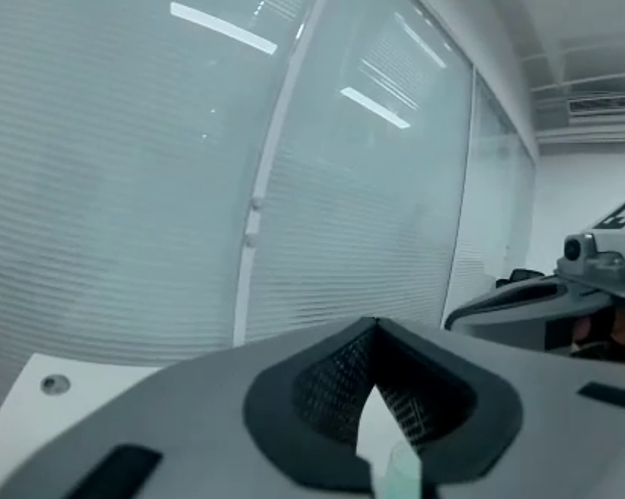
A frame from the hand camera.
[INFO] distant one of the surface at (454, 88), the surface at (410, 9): surface at (454, 88)
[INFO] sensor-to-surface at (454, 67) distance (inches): 36.3
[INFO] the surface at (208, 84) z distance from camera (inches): 20.0
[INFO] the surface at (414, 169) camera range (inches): 35.1
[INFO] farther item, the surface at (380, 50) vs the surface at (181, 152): surface at (380, 50)
